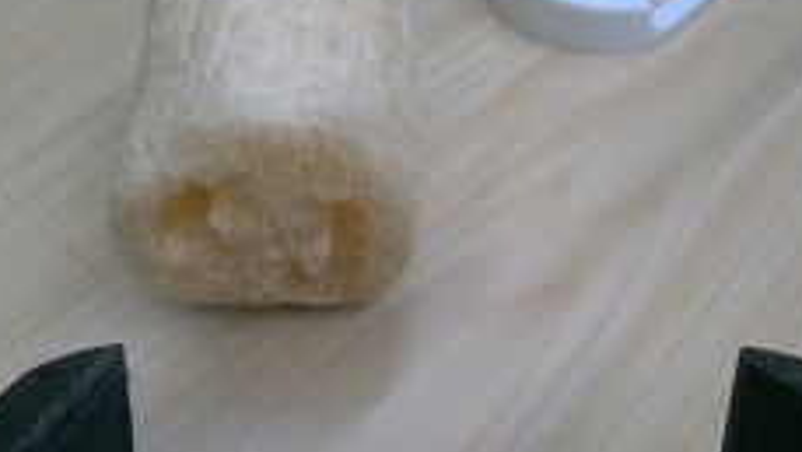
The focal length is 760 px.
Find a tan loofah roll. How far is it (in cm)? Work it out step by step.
Location: (260, 208)
Edge pixels: (134, 112), (411, 112)
Apparent size = 411 − 134 = 277 px
Physical size ≈ 5.4 cm
Depth = focal length × physical size ÷ apparent size = 760 × 5.4 ÷ 277 = 14.8 cm
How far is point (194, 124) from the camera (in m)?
0.131
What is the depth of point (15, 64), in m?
0.227
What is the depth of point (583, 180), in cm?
20.4
